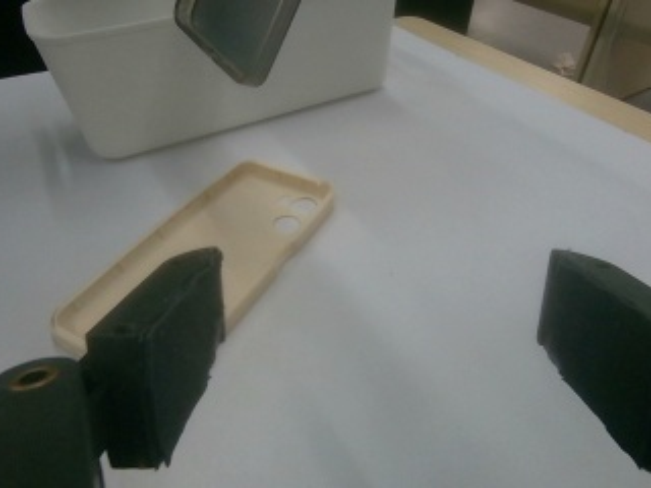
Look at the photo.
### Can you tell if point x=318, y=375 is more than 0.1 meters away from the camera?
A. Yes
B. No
A

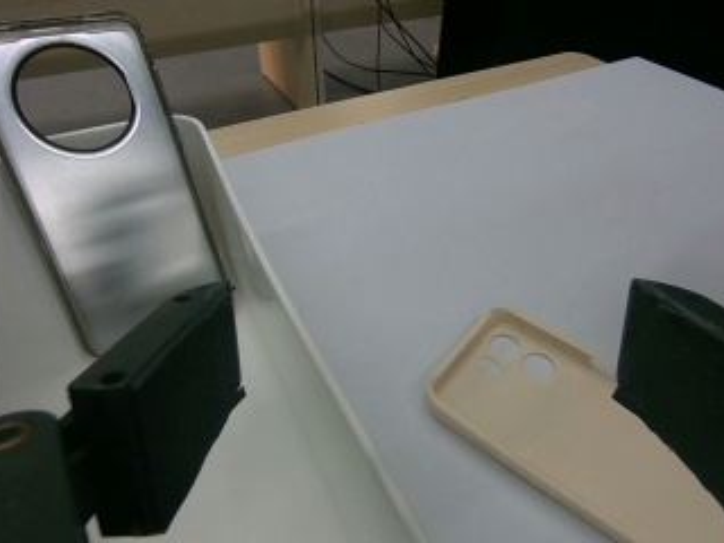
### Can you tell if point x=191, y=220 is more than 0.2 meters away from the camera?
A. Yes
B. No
A

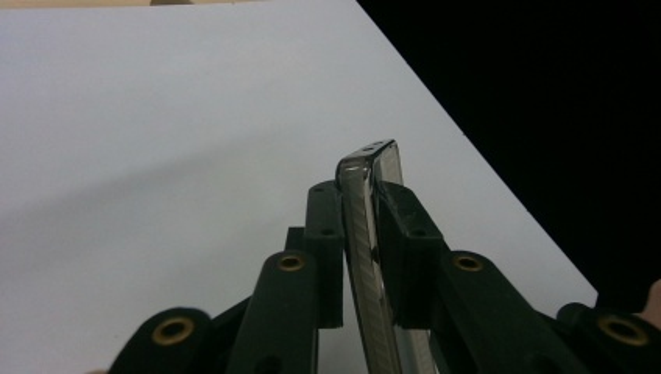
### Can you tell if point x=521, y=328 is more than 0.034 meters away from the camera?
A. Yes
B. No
A

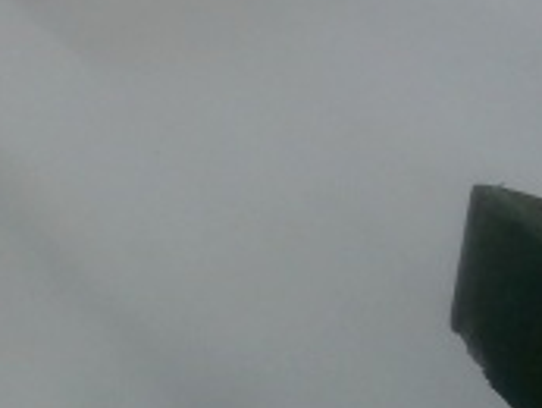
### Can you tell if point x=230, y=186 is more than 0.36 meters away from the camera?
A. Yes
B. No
B

